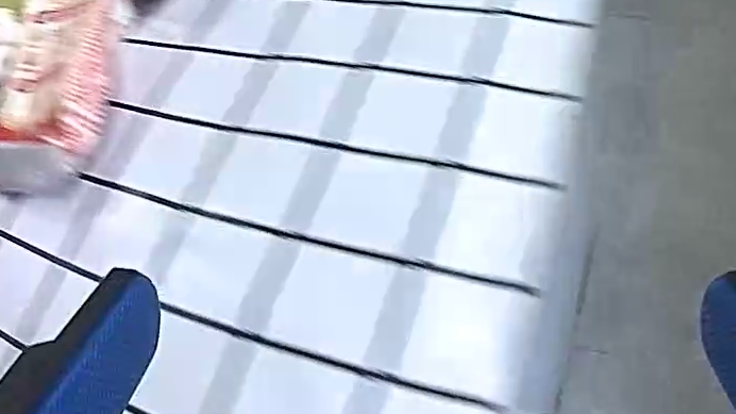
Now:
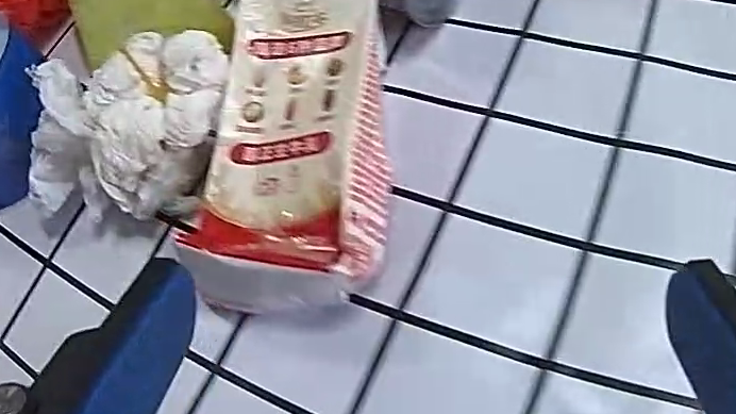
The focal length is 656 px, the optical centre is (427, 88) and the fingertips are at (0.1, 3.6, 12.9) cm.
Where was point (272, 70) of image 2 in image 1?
[46, 31]
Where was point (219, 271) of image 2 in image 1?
out of view
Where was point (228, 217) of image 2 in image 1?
[7, 125]
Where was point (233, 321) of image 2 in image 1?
[12, 200]
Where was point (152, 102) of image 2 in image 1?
out of view
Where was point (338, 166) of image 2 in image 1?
[64, 81]
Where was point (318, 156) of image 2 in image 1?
[56, 78]
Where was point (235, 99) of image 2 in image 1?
[20, 51]
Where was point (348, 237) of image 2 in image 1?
[64, 124]
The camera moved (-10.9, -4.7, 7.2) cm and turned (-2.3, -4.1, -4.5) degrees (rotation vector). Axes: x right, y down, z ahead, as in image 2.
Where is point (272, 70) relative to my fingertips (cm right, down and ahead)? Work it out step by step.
In image 1: (46, 31)
Lens distortion: too large to triangulate
Estimated depth ≈ 21.8 cm
Right of the camera = (x - centre x) · depth / focal length = (272 - 427) · 21.8 / 656 = -5.2 cm
Down from the camera = (y - centre y) · depth / focal length = (70 - 88) · 21.8 / 656 = -0.6 cm
Offset = (right, down, depth) - fingertips = (-5.2, -0.6, 21.8) - (0.1, 3.6, 12.9) = (-5.3, -4.2, 8.9) cm
Between the fingers? no
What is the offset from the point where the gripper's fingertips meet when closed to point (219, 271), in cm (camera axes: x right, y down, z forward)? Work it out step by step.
In image 1: out of view, so can't triangulate
Estimated depth ≈ 17.5 cm
Right of the camera ≈ -5.9 cm
Down from the camera ≈ 5.2 cm
Offset = (right, down, depth) - fingertips = (-5.9, 5.2, 17.5) - (0.1, 3.6, 12.9) = (-6.0, 1.6, 4.6) cm
Between the fingers? no
